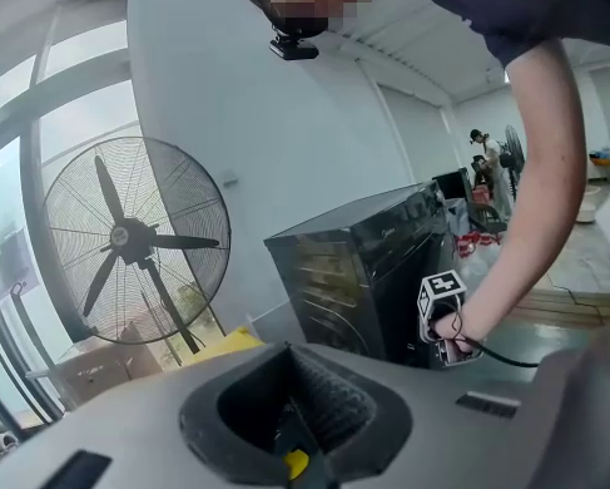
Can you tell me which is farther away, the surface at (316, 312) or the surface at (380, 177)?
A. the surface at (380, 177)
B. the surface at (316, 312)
A.

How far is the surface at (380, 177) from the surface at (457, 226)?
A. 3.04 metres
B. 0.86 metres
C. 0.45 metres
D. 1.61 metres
B.

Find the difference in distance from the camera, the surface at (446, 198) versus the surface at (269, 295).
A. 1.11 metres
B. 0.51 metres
A.

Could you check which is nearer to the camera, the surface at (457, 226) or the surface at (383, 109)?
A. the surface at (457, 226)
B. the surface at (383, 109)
A.

